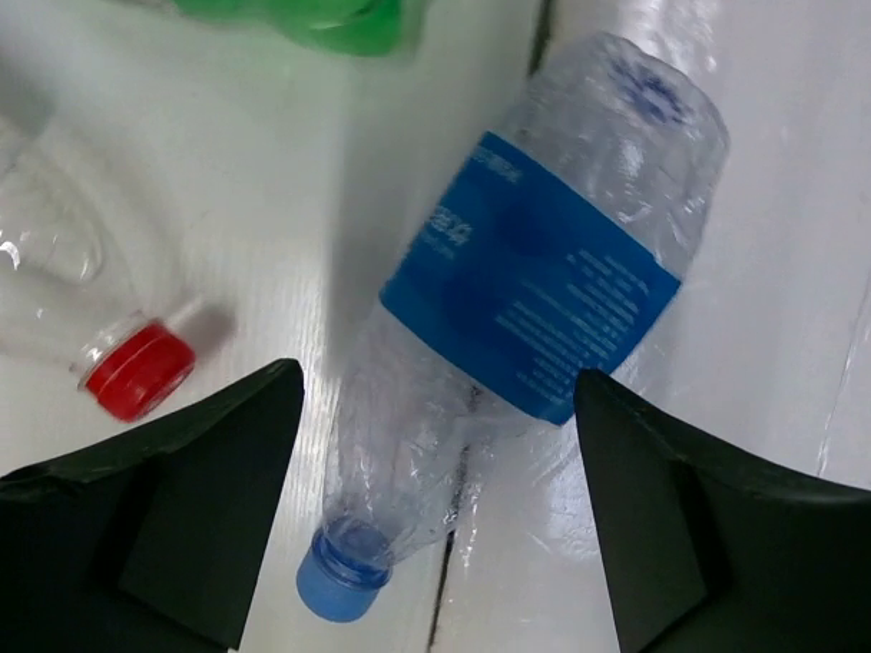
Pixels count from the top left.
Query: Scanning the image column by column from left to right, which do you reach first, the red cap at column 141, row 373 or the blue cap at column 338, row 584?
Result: the red cap
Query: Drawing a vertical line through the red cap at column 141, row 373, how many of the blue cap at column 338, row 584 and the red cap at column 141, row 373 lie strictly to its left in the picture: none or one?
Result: none
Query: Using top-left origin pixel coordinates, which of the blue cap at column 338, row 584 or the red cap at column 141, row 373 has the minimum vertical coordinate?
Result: the red cap
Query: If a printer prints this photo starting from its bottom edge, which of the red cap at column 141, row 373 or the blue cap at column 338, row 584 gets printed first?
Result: the blue cap
